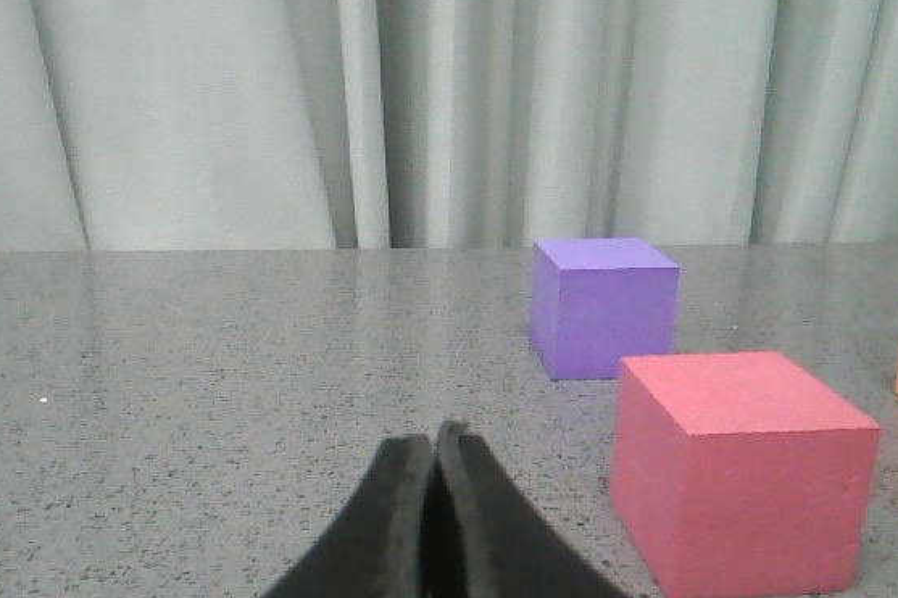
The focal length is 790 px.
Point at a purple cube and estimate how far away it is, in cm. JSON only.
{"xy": [603, 303], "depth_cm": 39.2}
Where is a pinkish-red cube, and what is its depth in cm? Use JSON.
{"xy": [744, 471], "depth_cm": 23.4}
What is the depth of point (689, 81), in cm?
63.7
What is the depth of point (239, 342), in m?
0.455
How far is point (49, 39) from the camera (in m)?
0.595
